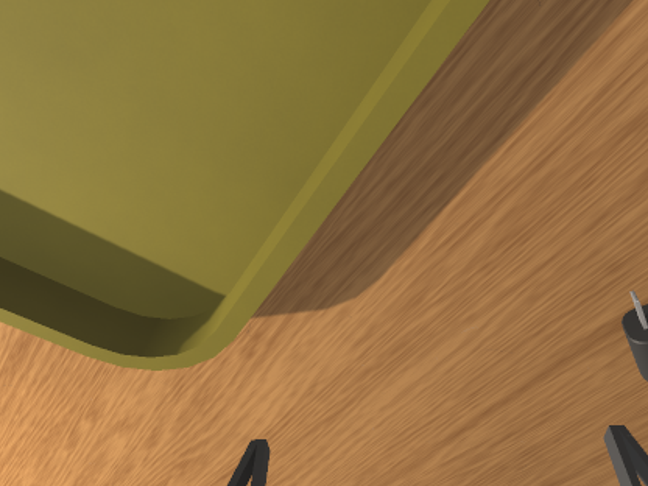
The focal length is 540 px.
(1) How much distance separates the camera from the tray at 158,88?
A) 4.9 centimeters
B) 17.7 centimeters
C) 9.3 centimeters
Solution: B) 17.7 centimeters
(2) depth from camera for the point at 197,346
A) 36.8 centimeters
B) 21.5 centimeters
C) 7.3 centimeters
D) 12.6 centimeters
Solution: B) 21.5 centimeters
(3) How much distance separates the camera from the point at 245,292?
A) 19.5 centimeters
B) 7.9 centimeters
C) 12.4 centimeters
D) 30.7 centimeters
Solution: A) 19.5 centimeters
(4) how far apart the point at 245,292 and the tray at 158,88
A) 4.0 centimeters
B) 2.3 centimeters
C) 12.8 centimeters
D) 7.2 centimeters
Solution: D) 7.2 centimeters
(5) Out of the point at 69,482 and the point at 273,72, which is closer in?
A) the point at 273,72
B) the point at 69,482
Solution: A) the point at 273,72
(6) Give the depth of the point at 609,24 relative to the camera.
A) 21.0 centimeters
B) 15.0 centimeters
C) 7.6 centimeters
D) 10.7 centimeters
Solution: B) 15.0 centimeters
